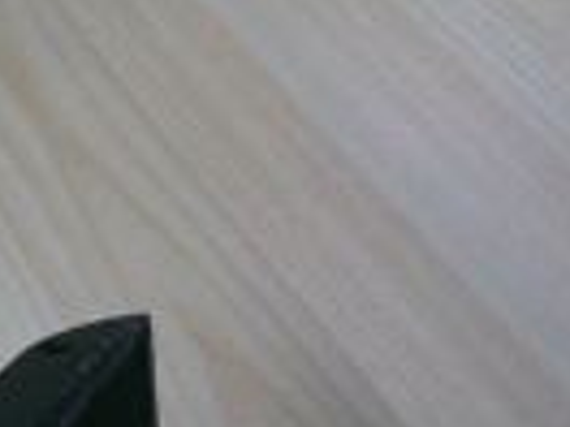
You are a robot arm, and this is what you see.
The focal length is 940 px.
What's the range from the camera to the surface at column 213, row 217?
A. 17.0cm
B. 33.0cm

A

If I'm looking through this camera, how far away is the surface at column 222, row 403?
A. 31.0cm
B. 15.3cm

B

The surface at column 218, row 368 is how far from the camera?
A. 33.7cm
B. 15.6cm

B

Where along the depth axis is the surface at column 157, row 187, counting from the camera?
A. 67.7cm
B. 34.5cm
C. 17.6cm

C

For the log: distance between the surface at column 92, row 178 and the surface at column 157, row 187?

1.3cm

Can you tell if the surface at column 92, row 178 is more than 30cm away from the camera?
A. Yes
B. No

B

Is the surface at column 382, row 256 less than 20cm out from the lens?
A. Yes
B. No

A

